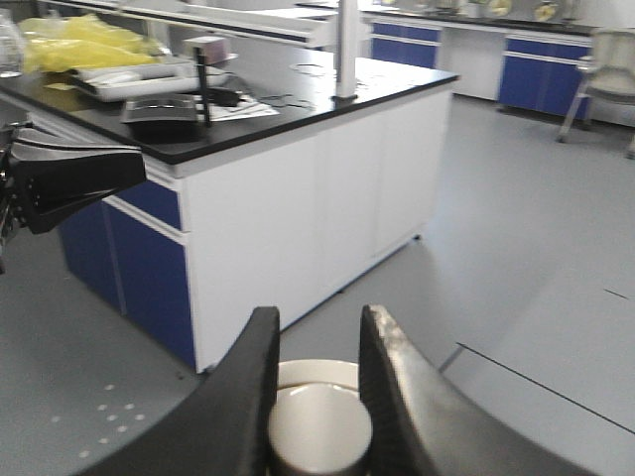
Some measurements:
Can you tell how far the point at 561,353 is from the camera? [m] 1.74 m
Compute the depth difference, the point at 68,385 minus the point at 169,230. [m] 0.20 m
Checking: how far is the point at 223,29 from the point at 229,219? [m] 0.75 m
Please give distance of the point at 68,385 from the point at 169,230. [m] 0.62 m
